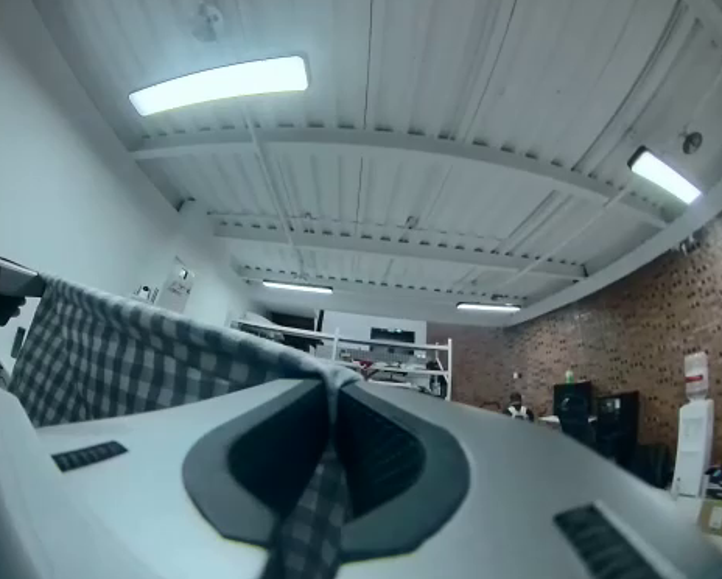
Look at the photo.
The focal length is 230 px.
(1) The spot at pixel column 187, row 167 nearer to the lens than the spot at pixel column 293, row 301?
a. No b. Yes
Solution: b
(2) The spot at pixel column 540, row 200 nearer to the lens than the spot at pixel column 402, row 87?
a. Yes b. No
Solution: b
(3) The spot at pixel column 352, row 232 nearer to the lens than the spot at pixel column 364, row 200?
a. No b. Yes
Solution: a
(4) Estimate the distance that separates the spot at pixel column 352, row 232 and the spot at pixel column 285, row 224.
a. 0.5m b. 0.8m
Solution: b
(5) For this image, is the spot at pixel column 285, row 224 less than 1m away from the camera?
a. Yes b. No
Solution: b
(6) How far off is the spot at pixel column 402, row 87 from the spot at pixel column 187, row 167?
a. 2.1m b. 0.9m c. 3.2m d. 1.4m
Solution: a
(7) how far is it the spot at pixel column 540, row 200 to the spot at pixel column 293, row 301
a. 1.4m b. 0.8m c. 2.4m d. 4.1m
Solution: d
